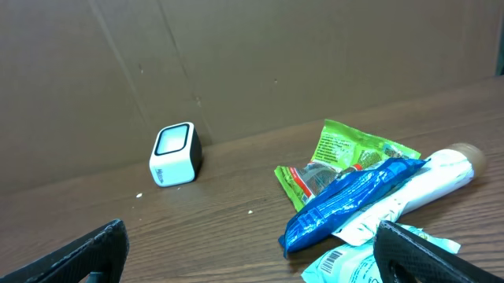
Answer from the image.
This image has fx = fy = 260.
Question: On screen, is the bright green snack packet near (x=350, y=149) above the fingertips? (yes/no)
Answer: yes

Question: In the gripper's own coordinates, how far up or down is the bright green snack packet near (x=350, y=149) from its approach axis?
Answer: down 10.2 cm

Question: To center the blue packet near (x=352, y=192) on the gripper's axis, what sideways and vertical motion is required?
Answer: right 11.5 cm and down 10.2 cm

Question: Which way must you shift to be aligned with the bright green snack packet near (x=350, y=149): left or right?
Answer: right

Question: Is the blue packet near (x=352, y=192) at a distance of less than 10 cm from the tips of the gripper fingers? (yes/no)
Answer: no

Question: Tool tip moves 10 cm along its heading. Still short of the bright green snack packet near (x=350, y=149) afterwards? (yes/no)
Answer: yes

